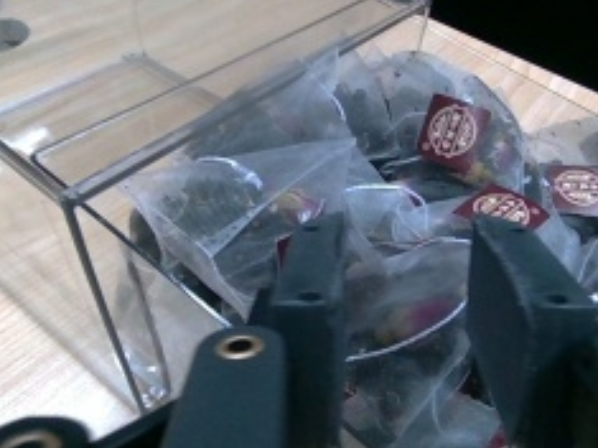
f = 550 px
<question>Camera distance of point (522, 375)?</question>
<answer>2.9 inches</answer>
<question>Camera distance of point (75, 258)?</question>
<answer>5.4 inches</answer>
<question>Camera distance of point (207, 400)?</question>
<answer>2.5 inches</answer>
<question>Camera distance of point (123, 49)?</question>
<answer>13.7 inches</answer>
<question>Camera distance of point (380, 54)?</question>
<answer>7.5 inches</answer>
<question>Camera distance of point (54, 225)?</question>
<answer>5.3 inches</answer>
